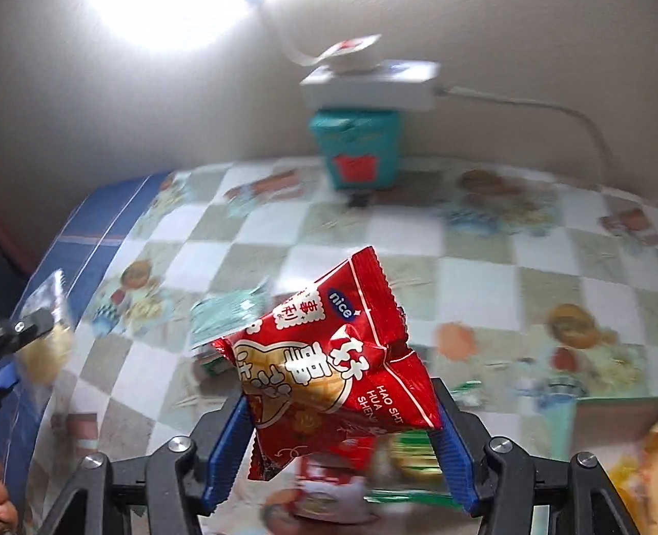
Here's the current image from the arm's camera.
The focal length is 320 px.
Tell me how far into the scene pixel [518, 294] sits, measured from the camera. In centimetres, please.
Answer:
about 21.4 centimetres
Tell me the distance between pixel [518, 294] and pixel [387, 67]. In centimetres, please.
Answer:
about 21.7 centimetres
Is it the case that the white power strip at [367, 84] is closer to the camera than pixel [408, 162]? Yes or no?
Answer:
yes
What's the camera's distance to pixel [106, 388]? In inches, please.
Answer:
about 8.9 inches
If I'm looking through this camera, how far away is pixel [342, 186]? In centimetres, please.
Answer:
about 32.4 centimetres
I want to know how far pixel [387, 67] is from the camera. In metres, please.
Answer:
about 0.231 metres
